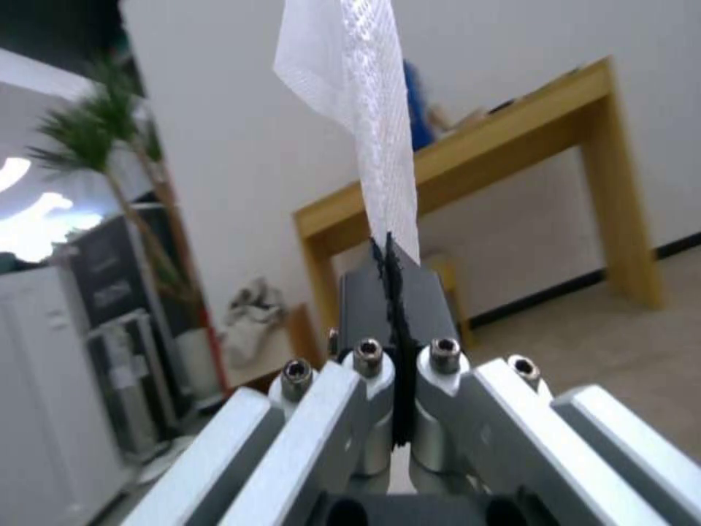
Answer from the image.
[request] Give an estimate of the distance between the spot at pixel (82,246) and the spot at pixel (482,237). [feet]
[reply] around 10.1 ft
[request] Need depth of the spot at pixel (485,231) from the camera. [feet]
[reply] around 6.6 ft
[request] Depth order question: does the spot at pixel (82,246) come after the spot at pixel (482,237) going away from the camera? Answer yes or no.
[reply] yes
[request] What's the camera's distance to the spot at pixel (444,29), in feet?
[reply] around 6.2 ft
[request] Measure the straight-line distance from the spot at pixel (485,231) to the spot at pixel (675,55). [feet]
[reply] around 3.4 ft
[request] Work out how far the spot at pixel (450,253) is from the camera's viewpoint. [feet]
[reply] around 6.7 ft
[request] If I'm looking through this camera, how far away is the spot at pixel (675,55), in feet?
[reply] around 5.6 ft
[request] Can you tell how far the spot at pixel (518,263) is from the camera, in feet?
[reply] around 6.5 ft
